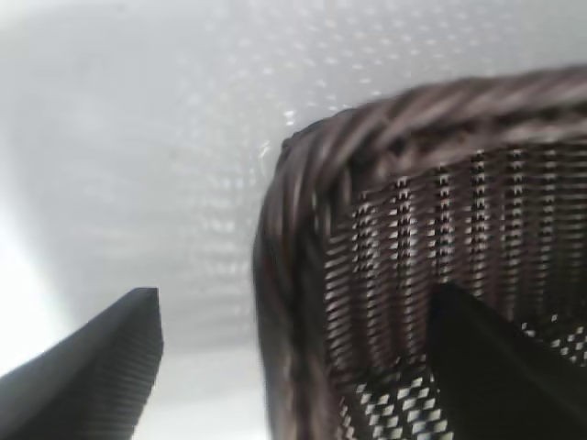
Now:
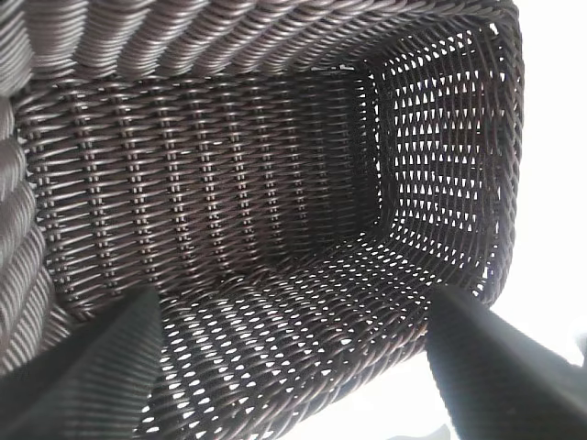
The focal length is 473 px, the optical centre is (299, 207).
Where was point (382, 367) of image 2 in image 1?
out of view
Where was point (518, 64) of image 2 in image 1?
out of view
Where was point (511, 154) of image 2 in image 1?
out of view
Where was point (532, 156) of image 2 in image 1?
out of view
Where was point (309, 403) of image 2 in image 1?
out of view
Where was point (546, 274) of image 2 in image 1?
out of view
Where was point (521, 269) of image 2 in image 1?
out of view
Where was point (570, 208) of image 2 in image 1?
out of view
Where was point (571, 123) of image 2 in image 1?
out of view
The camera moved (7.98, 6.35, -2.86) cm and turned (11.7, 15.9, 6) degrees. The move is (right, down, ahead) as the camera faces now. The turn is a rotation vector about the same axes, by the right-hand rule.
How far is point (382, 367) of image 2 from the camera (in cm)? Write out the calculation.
Match in image 1: out of view, so can't triangulate
Depth ≈ 24.9 cm
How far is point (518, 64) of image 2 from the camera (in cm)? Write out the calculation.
Match in image 1: out of view, so can't triangulate
Depth ≈ 26.5 cm
